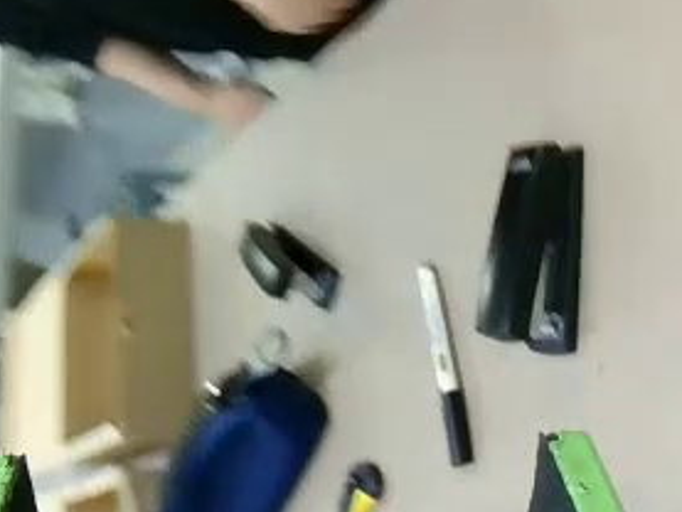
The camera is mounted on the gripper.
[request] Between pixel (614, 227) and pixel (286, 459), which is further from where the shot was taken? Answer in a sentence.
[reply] The farther one is pixel (286, 459).
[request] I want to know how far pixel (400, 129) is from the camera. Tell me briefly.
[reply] 25.9 in from the camera.
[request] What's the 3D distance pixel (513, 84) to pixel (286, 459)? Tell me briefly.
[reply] Just about 13.0 in.
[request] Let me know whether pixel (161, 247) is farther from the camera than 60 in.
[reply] no
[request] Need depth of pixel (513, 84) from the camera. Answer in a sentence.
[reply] Pixel (513, 84) sits about 22.2 in away.
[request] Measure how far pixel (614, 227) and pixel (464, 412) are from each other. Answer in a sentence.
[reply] My estimate is 6.2 in.
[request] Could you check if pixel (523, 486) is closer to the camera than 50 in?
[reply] yes
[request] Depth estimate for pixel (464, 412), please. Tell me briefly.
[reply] Looks like 22.3 in.
